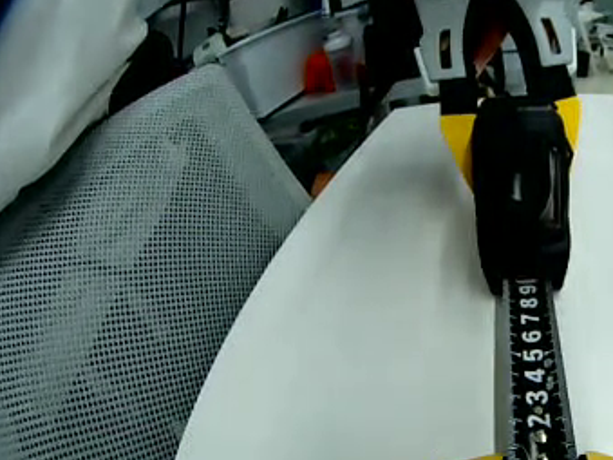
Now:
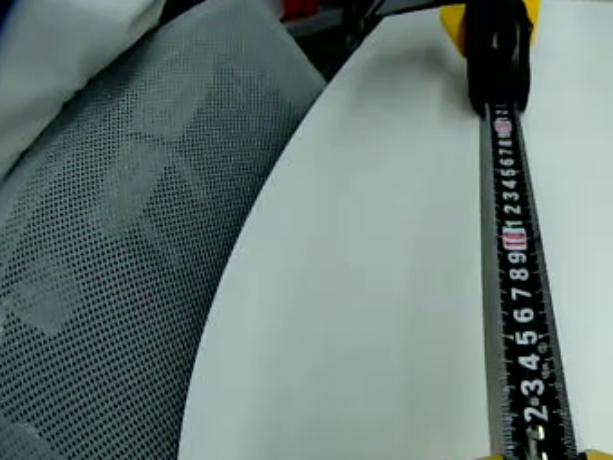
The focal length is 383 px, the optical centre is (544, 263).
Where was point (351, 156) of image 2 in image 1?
[319, 339]
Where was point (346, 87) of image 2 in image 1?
[333, 208]
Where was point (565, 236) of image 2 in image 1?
out of view
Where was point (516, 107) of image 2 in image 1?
[546, 284]
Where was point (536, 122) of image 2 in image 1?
[574, 303]
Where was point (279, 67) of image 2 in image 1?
[252, 178]
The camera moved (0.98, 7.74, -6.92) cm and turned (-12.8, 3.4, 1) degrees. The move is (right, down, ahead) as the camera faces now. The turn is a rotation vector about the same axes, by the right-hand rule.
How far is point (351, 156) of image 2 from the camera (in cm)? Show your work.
Same point in image 1: (319, 339)
Lens distortion: too large to triangulate
Estimated depth ≈ 23.6 cm
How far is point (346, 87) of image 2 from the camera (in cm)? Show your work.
Same point in image 1: (333, 208)
Lens distortion: too large to triangulate
Estimated depth ≈ 30.8 cm
